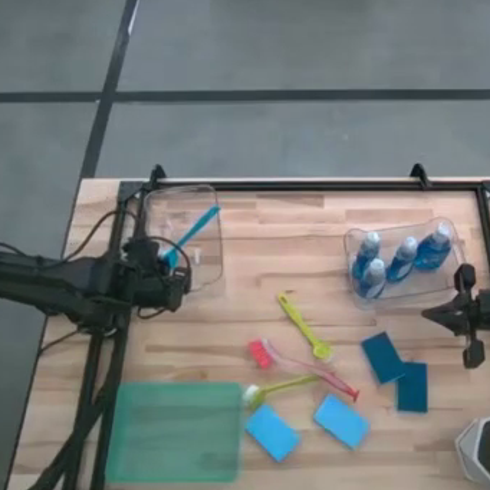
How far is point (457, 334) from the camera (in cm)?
84.7
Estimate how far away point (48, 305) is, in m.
0.859
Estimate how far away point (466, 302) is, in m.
0.842
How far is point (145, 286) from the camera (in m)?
0.795
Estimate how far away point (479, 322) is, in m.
0.821
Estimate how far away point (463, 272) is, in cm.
85.7
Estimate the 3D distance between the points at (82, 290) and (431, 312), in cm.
61.1
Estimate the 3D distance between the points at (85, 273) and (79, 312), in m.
0.176
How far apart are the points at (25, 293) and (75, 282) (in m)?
0.160
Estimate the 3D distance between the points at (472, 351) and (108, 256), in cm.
71.8
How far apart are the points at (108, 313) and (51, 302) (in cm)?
11.0
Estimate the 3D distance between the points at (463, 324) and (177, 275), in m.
0.548
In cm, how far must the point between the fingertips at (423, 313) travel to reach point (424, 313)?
0.6
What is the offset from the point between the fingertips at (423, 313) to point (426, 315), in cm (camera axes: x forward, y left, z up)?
-0.7, -0.3, -0.2
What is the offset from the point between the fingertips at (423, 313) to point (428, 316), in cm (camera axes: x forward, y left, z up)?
-0.7, -0.9, -0.4
